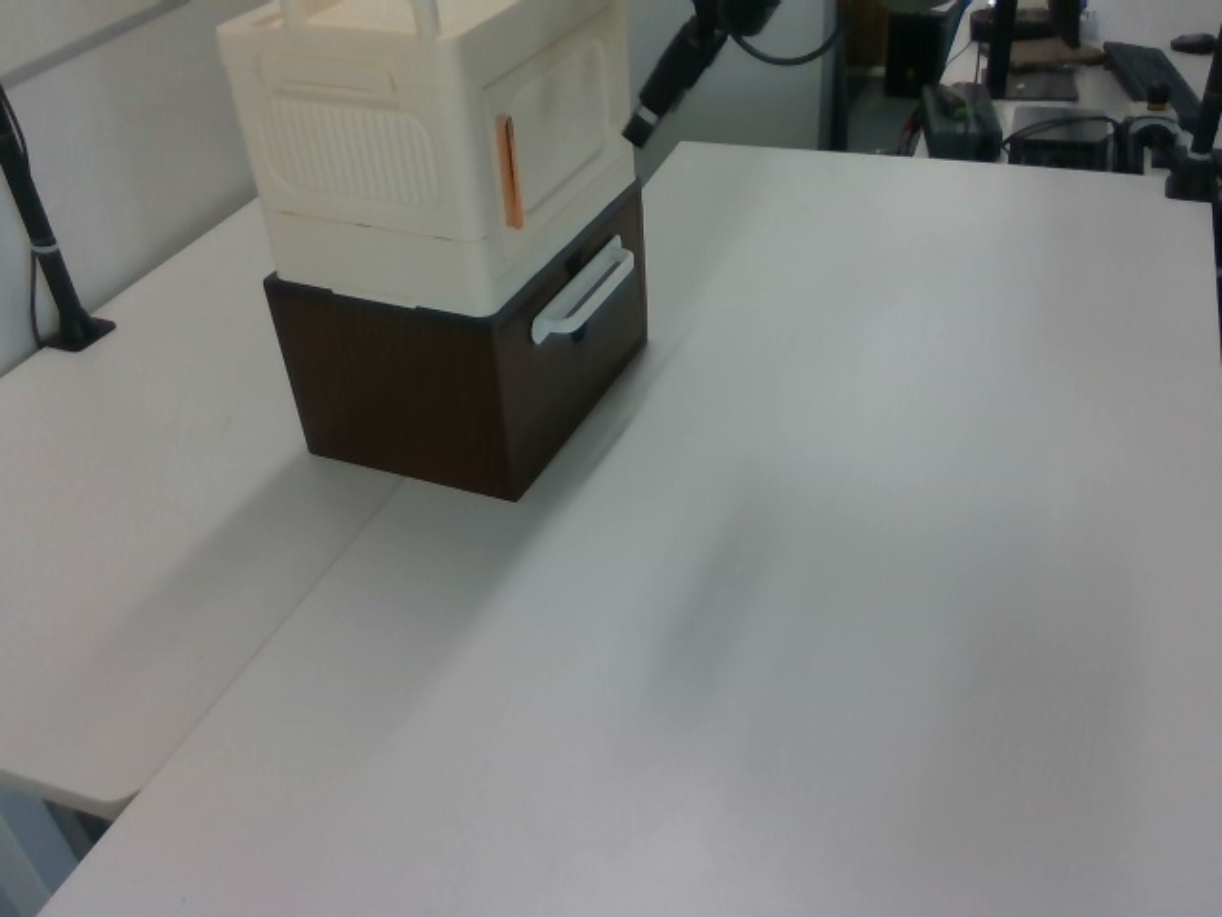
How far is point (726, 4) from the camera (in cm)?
90.2
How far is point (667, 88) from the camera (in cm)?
104.1
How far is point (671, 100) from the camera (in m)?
0.923
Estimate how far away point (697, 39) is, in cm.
92.5
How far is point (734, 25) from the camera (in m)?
0.913
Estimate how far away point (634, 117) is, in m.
0.967
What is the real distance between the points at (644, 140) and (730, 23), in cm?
11.7
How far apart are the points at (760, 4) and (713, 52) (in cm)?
5.8
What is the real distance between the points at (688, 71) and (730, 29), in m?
0.049
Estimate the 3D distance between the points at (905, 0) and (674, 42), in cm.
19.0
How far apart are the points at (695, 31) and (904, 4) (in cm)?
18.7
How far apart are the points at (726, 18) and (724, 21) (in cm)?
0.3
